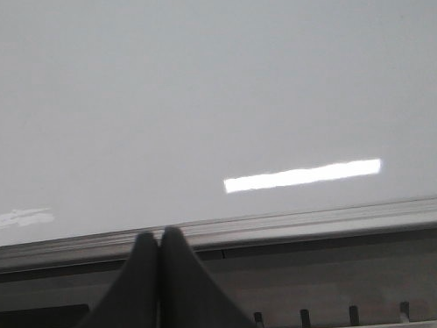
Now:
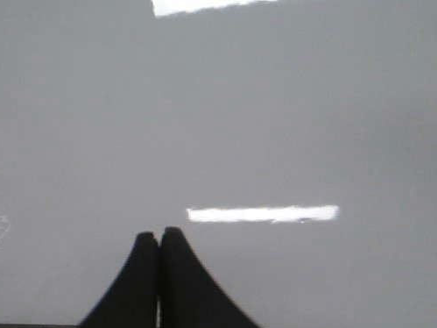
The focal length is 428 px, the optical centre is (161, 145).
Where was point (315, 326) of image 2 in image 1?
[357, 197]
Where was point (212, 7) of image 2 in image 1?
out of view
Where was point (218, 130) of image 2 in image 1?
[220, 1]
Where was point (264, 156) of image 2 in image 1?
[276, 20]
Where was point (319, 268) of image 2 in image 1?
[354, 132]
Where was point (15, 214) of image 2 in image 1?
[12, 130]
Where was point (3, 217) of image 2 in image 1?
[1, 135]
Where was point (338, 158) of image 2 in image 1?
[363, 5]
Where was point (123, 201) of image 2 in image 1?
[124, 97]
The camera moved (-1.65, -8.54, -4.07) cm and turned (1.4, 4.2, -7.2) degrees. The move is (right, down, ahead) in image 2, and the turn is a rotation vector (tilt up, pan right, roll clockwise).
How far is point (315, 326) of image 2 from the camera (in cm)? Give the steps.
In image 1: (357, 197)
Lens distortion: small
With the camera's turn undone = (357, 197) rotated by (-1.4, -4.2, 7.2) degrees = (313, 228)
Disparity in y = 228 − 326 = -98 px
Pixels from centre = 228 − 145 = 83 px
Depth = (focal length × move down − pixels from centre × move ahead) ÷ disparity = (428 × (-8.54) − 83 × (-4.07)) ÷ (-98) = (-3655.12 − (-337.81)) ÷ (-98) = -3317.31 ÷ (-98) = 33.9 cm
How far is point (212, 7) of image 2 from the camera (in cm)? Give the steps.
In image 1: out of view, so can't triangulate
Depth by eye ≈ 40.5 cm
